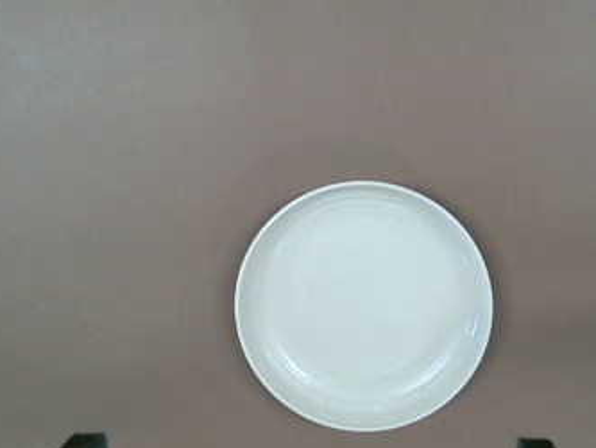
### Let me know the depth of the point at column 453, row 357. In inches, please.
approx. 21.2 in

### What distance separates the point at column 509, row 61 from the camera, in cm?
approx. 50.7 cm

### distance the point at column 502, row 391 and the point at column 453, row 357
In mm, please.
approx. 53 mm

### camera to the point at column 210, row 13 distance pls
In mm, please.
approx. 531 mm

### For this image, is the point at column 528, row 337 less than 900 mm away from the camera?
yes

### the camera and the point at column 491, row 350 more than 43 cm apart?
yes

